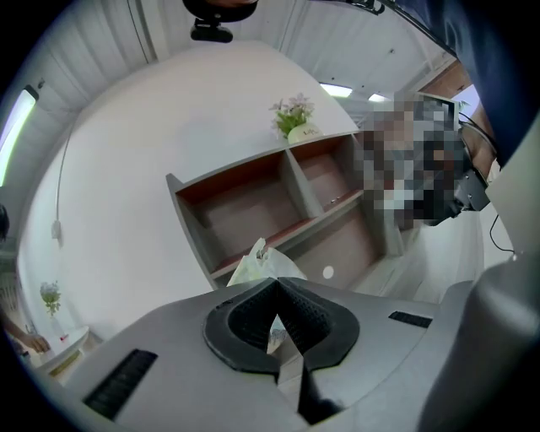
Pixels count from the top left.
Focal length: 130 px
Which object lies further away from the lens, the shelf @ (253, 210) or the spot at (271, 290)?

That's the shelf @ (253, 210).

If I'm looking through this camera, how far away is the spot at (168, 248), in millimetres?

Roughly 340 millimetres from the viewpoint.

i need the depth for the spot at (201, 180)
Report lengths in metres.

Around 0.266 metres.

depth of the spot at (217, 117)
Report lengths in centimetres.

43.8 centimetres.

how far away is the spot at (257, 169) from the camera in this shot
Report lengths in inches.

Around 14.2 inches.

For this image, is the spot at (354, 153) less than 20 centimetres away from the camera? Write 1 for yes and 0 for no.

0

